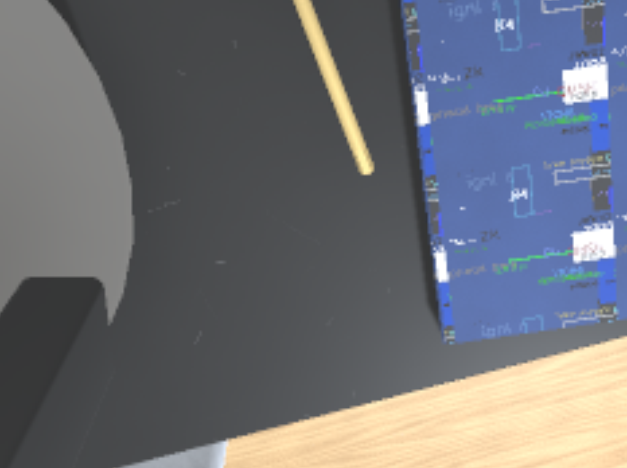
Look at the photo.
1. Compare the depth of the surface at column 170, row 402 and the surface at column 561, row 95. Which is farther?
surface at column 170, row 402
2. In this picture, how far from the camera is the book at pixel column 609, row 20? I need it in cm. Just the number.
31.8
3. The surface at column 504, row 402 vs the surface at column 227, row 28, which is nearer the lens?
surface at column 227, row 28
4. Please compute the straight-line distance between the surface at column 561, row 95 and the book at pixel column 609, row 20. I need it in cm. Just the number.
3.3
